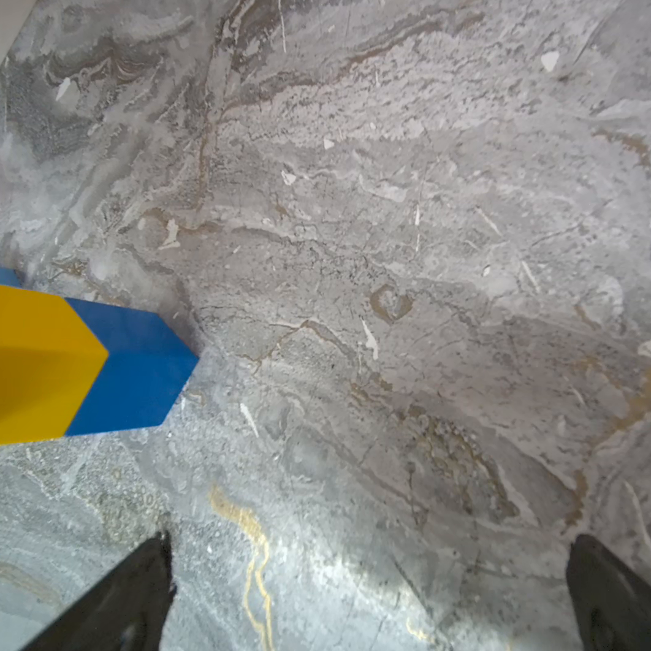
Robot, how far are your fingertips from the blue square brick @ (151, 361) (cm)? A rough figure will do. Answer in JSON.
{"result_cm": 10}

